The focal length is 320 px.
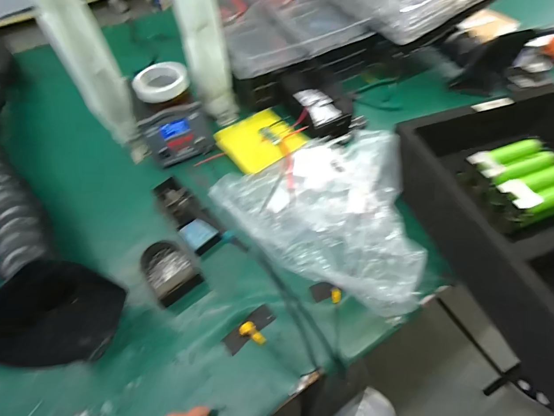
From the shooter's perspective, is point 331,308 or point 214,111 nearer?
point 331,308

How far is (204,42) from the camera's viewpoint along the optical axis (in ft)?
2.10

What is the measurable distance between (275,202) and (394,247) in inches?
8.52

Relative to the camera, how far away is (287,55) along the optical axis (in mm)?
723

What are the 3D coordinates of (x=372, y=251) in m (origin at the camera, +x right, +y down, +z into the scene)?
(0.153, 0.069, 0.504)

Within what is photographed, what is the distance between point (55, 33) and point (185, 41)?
0.21 m

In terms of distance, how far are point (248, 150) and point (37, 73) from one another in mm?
684

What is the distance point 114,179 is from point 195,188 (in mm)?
785

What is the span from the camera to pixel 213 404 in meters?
0.43

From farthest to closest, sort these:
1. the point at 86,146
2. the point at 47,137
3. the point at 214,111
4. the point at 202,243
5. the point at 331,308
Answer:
the point at 86,146
the point at 47,137
the point at 214,111
the point at 202,243
the point at 331,308

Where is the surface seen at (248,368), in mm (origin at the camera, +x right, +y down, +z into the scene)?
(-39, 227, 452)

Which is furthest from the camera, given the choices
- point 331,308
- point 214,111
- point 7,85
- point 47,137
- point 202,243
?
point 47,137

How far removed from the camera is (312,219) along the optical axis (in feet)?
1.72

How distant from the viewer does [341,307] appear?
1.582ft

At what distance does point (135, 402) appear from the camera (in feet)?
1.51

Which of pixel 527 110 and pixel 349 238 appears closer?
pixel 349 238

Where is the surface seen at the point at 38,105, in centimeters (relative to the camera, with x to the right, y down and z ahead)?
(-67.1, -28.8, 91.7)

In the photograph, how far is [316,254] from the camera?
47.9 cm

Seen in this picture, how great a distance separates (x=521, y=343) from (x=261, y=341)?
0.35 meters

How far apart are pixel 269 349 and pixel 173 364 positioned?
14.5 cm

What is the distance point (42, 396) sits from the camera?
1.520 ft

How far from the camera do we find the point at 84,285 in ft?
1.65

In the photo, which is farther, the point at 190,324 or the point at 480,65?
the point at 480,65
